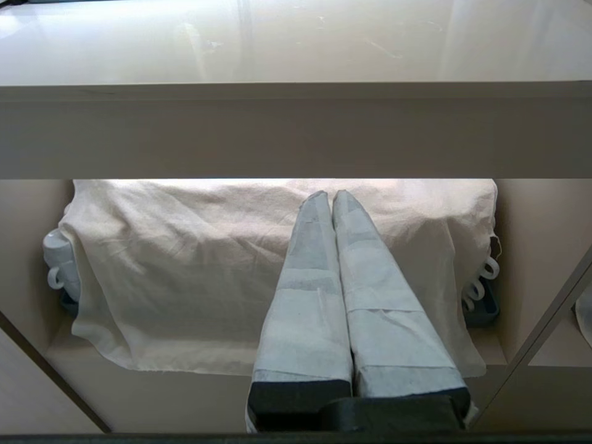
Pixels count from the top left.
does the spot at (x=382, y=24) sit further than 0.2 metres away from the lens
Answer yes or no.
Yes
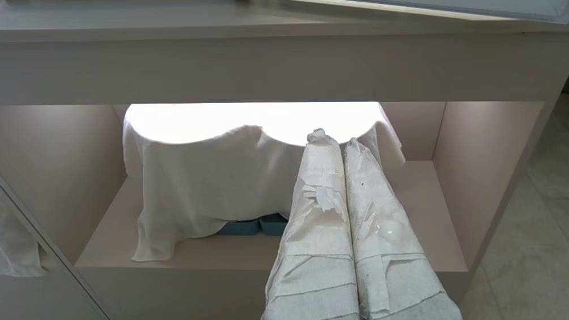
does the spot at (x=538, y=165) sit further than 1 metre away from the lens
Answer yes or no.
Yes
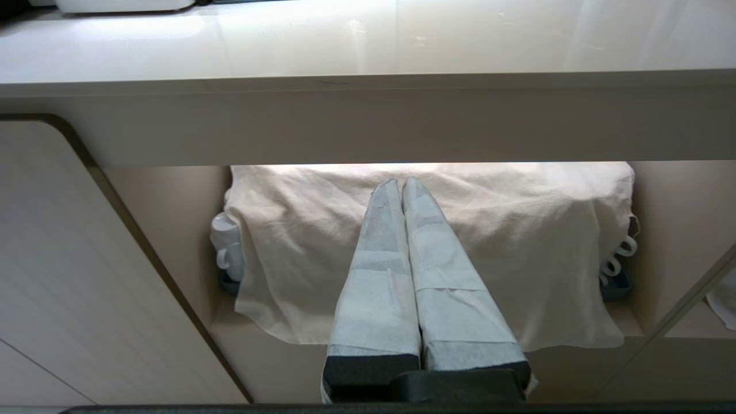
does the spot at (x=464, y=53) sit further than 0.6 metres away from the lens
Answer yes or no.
No
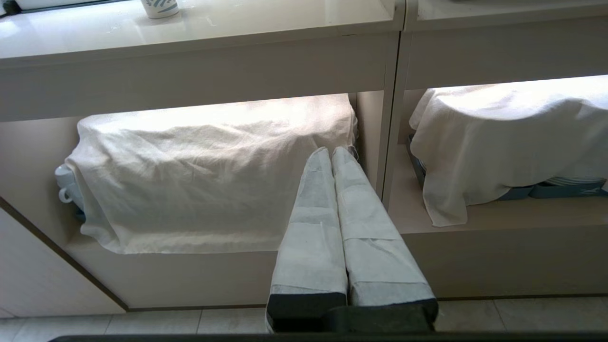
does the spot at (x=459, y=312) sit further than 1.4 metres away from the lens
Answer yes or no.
No
